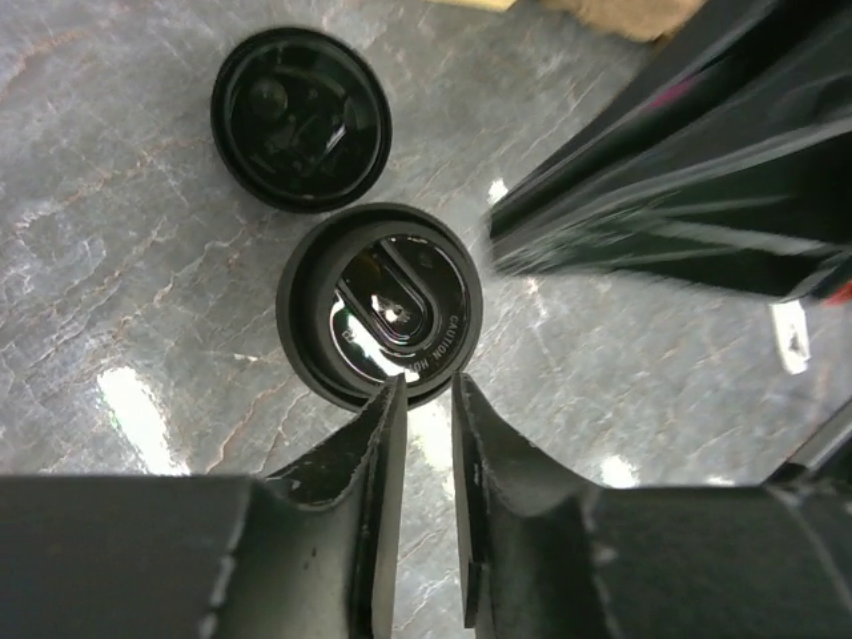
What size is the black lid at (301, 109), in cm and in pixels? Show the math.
Real size ≈ 9.1 cm
Edge pixels: (301, 28), (301, 212)
Size in the image = 212 - 28 = 184 px
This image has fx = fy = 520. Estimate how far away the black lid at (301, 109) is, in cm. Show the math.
Distance from the camera = focal length × real size / size in the image = 520 × 9.1 / 184 = 25.7 cm
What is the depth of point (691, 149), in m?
0.106
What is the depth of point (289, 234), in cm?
29.0
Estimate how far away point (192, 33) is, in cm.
26.4
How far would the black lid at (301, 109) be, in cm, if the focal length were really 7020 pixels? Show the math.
Distance from the camera = focal length × real size / size in the image = 7020 × 9.1 / 184 = 347.2 cm
